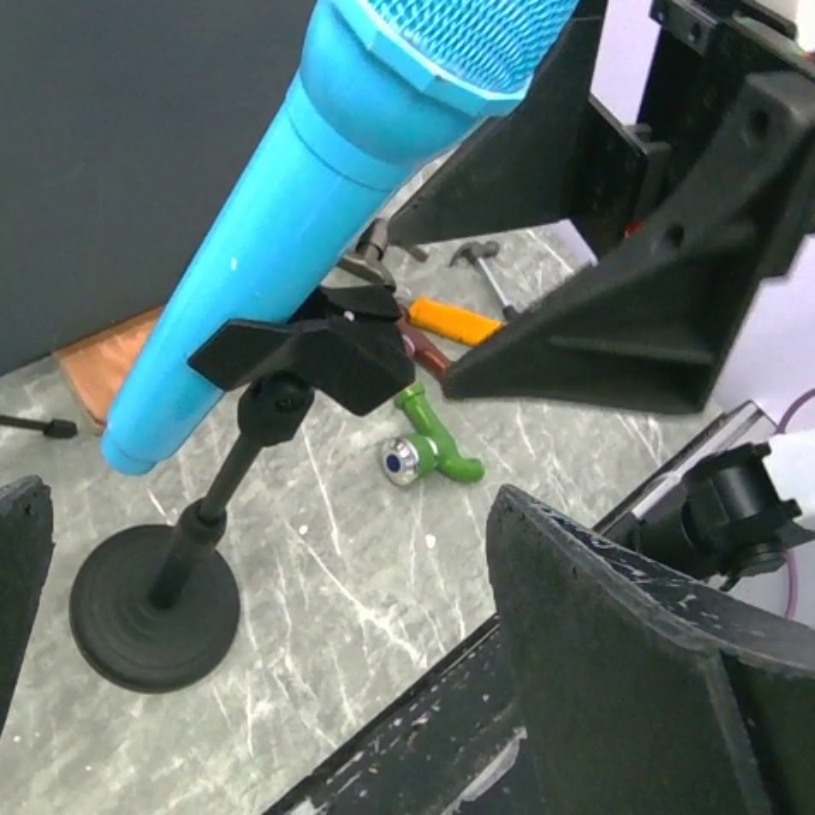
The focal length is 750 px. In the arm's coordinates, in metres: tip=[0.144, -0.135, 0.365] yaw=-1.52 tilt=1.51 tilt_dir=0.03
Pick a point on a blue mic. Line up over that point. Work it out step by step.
Blue mic: at (420, 57)
Going straight down, the gripper lands at: (80, 775)
Error right in the picture ≈ 0.007 m
Error up in the picture ≈ 0.063 m
Picture right, in the arm's axes = (cos(yaw), sin(yaw)) = (cos(-1.52), sin(-1.52)) = (0.051, -0.999)
Picture up, in the arm's axes = (-sin(yaw), cos(yaw)) = (0.999, 0.051)
Move = error right × picture right + error up × picture up = 0.007 × (0.051, -0.999) + 0.063 × (0.999, 0.051) = (0.063, -0.004) m
Target = tip + move = (0.144, -0.135) + (0.063, -0.004) = (0.207, -0.139) m
Length of the move = √(0.063² + (-0.004)²) = 0.063 m
Lined up already (within 0.02 m)? 0.063 ≥ 0.02, so no
